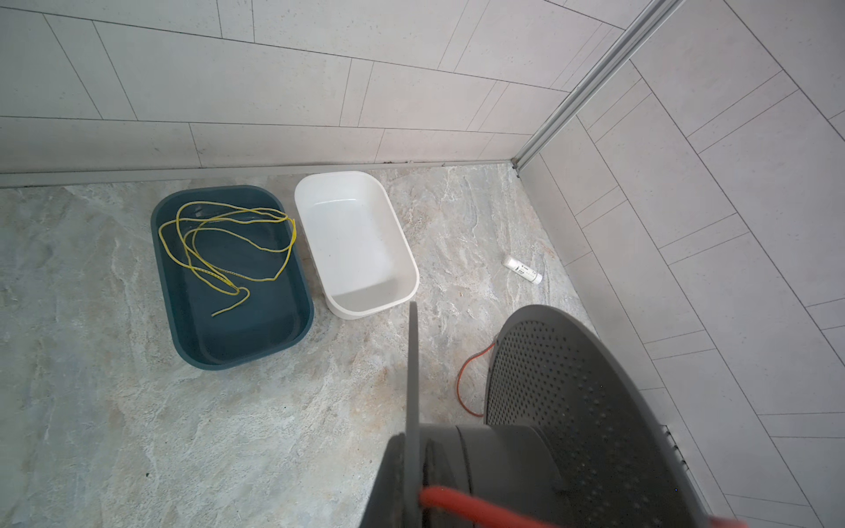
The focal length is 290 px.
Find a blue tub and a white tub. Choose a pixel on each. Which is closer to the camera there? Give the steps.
Blue tub: pixel (233, 274), depth ~ 42.5 cm
White tub: pixel (357, 238), depth ~ 55.8 cm
Compare the depths: 42.5 < 55.8
Answer: blue tub
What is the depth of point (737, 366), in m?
0.575
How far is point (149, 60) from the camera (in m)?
0.365
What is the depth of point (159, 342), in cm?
39.2
